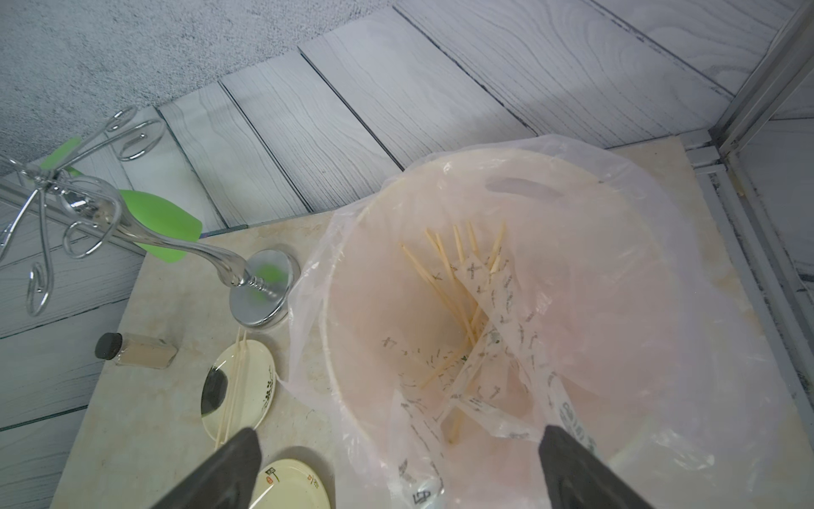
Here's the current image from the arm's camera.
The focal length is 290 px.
(1) Side offset from my fingertips to the yellow plate seen at 289,486? Report lengths in inches. Use signs: + is right.
Solution: -6.3
(2) In the camera on the hand, the yellow plate seen at 289,486 is how much up or down from the gripper center line? Report lengths in inches. Use signs: + is down.
Solution: 13.7
